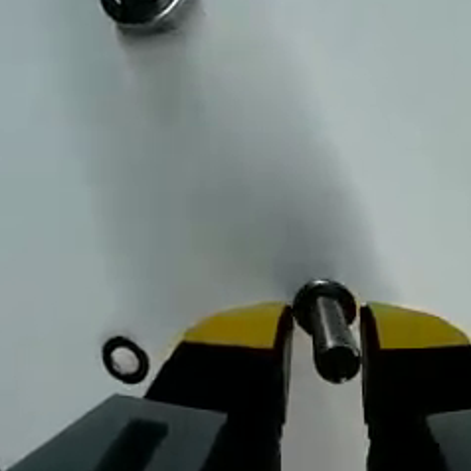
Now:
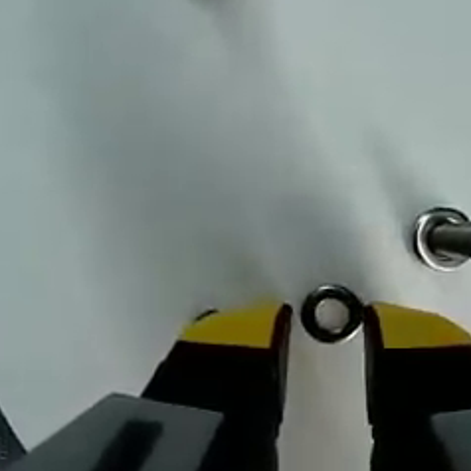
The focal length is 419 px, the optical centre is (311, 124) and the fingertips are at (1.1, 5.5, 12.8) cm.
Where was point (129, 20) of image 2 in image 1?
[68, 59]
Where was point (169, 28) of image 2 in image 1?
[101, 71]
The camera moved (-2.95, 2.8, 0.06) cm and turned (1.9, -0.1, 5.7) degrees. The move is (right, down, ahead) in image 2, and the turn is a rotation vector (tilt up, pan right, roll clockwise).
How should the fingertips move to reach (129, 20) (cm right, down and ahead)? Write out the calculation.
In image 1: (68, 59)
Lens distortion: large, but it has little effect on this depth
Corrected for the turn = (68, 59) rotated by (-1.9, 0.1, -5.7) degrees = (65, 97)
Parallax in y = 97 - 20 = 77 px
Pixels from centre = 97 - 124 = -27 px
Depth = (focal length × move down - pixels from centre × move ahead) / parallax = (419 × 2.8 - (-27) × 0.06) / 77 = (1173.2 - (-1.62)) / 77 = 1174.82 / 77 = 15.3 cm
Right of the camera ≈ -7.2 cm
Down from the camera ≈ -4.1 cm
From the fingertips = (right, down, depth) - fingertips = (-7.2, -4.1, 15.3) - (1.1, 5.5, 12.8) = (-8.3, -9.6, 2.5) cm
Is that point where the fingertips would close? no
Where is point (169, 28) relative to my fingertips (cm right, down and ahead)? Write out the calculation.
In image 1: (101, 71)
Lens distortion: large, but it has little effect on this depth
Corrected for the turn = (101, 71) rotated by (-1.9, 0.1, -5.7) degrees = (99, 106)
Parallax in y = 106 - 28 = 78 px
Pixels from centre = 106 - 124 = -18 px
Depth = (focal length × move down - pixels from centre × move ahead) / parallax = (419 × 2.8 - (-18) × 0.06) / 78 = (1173.2 - (-1.08)) / 78 = 1174.28 / 78 = 15.1 cm
Right of the camera ≈ -5.4 cm
Down from the camera ≈ -3.6 cm
From the fingertips = (right, down, depth) - fingertips = (-5.4, -3.6, 15.1) - (1.1, 5.5, 12.8) = (-6.5, -9.1, 2.3) cm
Is that point where the fingertips would close? no
